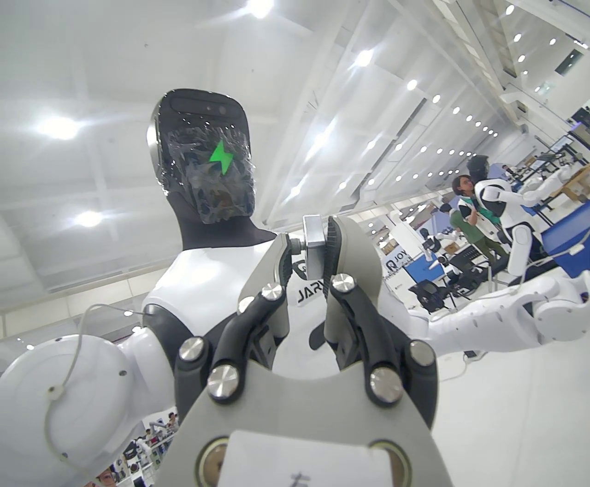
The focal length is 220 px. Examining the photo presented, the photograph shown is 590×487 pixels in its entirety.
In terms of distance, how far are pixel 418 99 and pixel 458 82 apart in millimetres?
1346

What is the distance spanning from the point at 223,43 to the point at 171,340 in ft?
12.66

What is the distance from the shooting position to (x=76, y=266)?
3.86 meters

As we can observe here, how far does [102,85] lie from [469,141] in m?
9.80

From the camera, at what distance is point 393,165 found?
6.79 m

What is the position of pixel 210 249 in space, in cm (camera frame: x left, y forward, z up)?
(13.3, 32.2, -2.7)

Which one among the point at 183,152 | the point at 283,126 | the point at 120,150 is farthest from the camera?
the point at 283,126

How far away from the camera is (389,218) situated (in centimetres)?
701.4

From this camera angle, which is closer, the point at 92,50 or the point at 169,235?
the point at 92,50

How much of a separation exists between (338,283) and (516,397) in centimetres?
231.2

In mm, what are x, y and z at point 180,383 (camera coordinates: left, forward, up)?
(36, 62, -45)

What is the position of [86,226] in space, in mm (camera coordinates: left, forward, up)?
(3633, 3466, 70)

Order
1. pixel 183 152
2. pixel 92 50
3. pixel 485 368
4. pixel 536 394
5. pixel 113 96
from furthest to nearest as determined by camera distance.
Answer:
pixel 113 96, pixel 92 50, pixel 485 368, pixel 536 394, pixel 183 152

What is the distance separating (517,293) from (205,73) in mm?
3952

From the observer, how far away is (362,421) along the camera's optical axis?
0.169 ft

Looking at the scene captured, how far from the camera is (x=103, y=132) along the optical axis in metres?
2.85

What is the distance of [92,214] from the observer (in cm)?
338.7

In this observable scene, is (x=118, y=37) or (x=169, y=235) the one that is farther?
(x=169, y=235)

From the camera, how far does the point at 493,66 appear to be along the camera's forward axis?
5.17 meters

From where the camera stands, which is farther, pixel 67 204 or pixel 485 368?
pixel 67 204

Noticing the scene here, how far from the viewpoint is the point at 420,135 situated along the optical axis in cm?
610.6

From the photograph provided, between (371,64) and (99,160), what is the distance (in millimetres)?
4805

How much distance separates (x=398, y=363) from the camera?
6.9 cm
